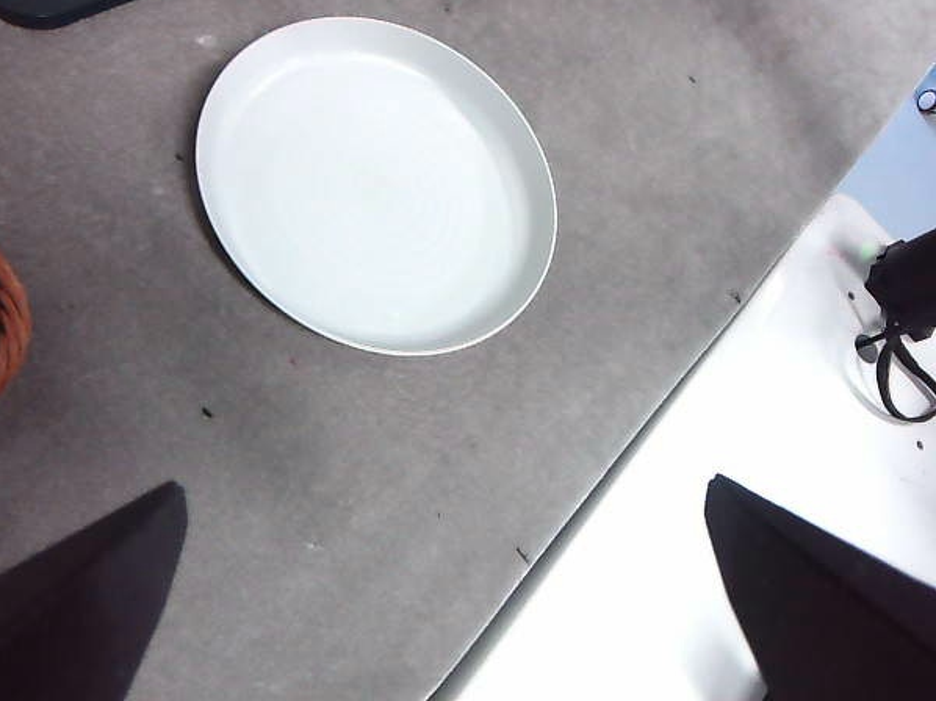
In the photo, the plate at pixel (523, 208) is found to the right of the gripper.
The approach-axis offset between the TCP and the plate is 0.29 meters.
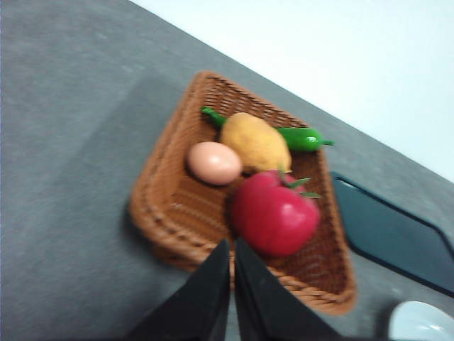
In the photo, the green pepper is found to the right of the gripper.
The approach-axis offset between the TCP and the pale pinkish fruit at pixel (213, 162) is 0.20 meters.
